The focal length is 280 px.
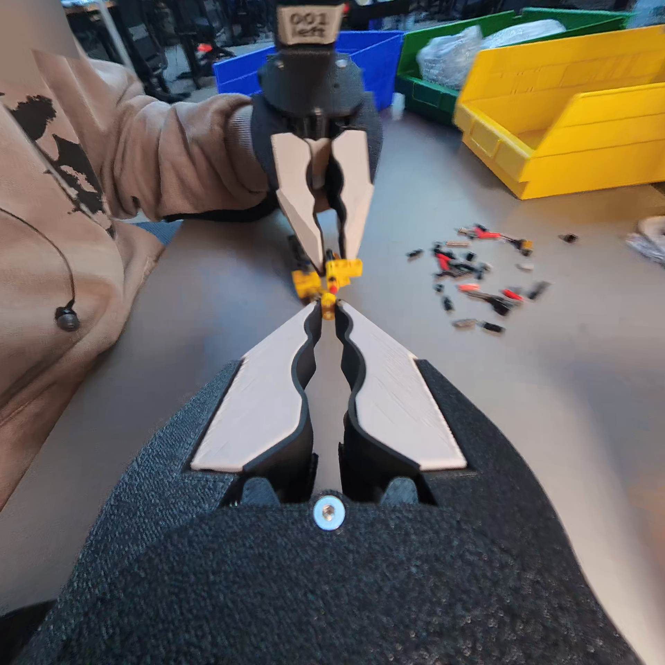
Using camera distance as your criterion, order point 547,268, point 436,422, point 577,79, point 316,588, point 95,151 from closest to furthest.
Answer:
point 316,588, point 436,422, point 547,268, point 95,151, point 577,79

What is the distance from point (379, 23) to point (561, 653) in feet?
13.508

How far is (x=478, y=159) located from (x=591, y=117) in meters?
0.156

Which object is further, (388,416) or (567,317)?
(567,317)

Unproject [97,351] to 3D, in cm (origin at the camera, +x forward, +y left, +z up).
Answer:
(22.6, 19.0, -1.5)

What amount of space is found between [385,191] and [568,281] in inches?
9.24

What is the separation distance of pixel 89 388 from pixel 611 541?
1.153 ft

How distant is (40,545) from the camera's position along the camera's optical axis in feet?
0.527

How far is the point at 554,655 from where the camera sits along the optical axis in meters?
0.037

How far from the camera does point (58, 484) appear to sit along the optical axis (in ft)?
0.591

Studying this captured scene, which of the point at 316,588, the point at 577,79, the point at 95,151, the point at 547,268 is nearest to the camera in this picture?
the point at 316,588

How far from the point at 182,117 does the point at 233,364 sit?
343mm

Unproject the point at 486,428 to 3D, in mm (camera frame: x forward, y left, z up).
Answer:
(72, -40, -25)

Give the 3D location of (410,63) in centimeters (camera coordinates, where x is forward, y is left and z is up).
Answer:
(52.5, -14.8, 50.6)

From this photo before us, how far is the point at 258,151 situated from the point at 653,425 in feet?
1.009

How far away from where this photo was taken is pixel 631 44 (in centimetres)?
37.2

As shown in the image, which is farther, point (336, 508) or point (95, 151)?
point (95, 151)

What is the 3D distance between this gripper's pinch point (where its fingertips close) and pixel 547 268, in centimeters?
23.4

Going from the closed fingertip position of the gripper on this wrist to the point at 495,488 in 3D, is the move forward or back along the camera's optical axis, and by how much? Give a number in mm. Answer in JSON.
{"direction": "back", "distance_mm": 93}

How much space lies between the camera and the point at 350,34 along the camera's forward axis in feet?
1.790

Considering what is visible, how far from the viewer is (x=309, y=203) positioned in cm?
18.8

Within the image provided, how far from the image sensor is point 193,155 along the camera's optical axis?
311 mm

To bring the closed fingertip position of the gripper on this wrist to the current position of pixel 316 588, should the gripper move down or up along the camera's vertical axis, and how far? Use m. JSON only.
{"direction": "down", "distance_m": 0.054}

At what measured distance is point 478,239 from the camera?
29.6 centimetres

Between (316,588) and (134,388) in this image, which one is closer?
(316,588)

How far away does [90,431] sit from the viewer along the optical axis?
20.1 centimetres

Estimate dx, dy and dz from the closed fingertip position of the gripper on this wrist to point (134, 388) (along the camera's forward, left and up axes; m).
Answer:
(0.067, 0.156, -0.059)
